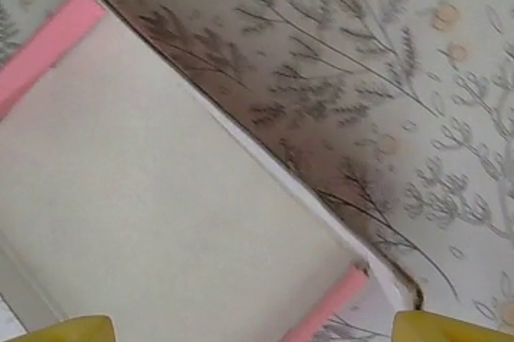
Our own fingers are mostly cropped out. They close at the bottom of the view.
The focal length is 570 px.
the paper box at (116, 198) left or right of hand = Left.
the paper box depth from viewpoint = 30 centimetres.
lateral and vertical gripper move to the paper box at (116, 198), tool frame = Left: 7 centimetres, down: 9 centimetres.
